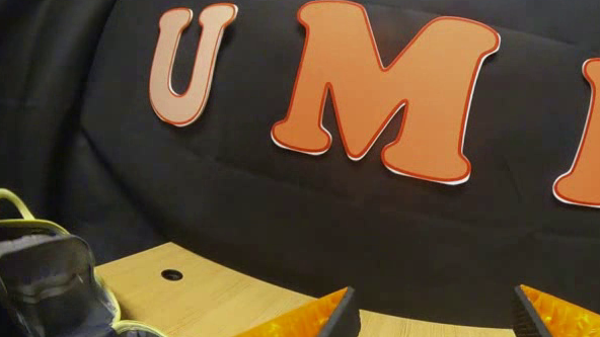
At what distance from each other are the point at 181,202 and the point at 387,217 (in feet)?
1.578

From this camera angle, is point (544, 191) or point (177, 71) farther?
point (177, 71)

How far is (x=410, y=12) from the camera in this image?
0.462m

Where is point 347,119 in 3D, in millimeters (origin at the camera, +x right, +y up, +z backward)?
(77, 91, -535)

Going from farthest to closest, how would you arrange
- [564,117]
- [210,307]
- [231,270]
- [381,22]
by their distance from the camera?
[231,270] > [210,307] > [381,22] > [564,117]

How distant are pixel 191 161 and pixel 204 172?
0.146 feet

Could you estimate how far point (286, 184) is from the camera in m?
0.615

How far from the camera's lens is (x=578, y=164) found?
38.0 cm

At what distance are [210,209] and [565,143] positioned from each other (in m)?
0.711

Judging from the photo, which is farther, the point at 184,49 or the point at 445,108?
the point at 184,49

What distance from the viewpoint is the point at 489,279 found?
49.6 cm

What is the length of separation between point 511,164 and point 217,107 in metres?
0.561

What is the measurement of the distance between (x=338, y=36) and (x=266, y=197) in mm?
361

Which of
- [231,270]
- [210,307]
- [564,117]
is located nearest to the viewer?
[564,117]

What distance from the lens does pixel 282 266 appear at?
2.211ft

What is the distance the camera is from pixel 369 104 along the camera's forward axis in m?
0.513

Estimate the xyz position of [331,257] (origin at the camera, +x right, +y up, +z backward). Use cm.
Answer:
(5.2, -19.6, -61.7)

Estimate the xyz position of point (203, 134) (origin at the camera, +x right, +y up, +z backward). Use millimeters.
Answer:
(-210, 75, -669)

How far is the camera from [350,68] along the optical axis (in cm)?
51.7

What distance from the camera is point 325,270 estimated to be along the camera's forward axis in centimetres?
63.4

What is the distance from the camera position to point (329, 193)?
0.582m

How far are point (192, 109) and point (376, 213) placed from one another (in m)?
0.446

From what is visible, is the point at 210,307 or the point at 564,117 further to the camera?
the point at 210,307
